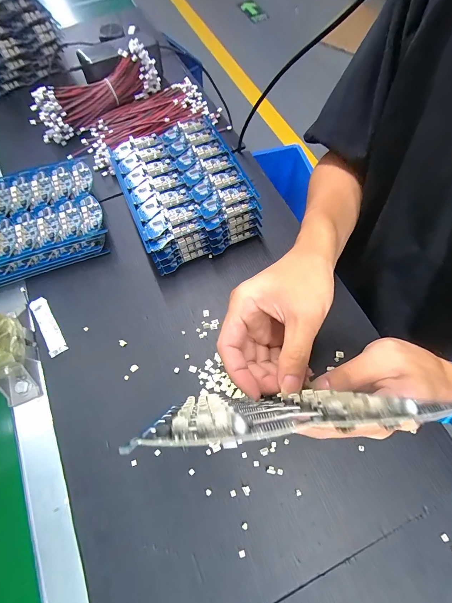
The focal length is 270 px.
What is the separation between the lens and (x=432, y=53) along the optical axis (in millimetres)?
202

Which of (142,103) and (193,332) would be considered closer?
(193,332)

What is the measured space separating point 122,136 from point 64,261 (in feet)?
0.79

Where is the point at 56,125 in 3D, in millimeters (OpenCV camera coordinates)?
(-256, -266, 415)

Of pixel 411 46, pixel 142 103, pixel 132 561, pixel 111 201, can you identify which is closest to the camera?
pixel 411 46

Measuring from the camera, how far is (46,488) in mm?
266

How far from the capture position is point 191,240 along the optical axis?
12.63 inches

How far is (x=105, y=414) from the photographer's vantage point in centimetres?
28.7

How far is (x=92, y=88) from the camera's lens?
0.43 meters

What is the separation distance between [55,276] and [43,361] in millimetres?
109

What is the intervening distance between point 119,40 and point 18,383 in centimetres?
60.7

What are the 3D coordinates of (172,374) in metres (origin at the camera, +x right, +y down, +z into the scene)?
(-0.060, 0.082, 0.304)

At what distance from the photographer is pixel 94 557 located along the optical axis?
234 millimetres

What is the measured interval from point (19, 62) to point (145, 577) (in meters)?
0.74

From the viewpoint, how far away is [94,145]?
16.89 inches

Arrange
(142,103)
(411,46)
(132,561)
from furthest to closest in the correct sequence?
1. (142,103)
2. (132,561)
3. (411,46)

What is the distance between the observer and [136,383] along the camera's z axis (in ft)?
0.99

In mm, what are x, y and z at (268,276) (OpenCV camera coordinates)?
(32, -19, 208)

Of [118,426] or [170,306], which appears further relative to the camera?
[170,306]

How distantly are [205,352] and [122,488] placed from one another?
15.4cm

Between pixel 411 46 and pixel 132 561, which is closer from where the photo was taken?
pixel 411 46

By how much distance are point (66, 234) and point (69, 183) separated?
0.269 feet

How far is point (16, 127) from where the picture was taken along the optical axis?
42.0 centimetres
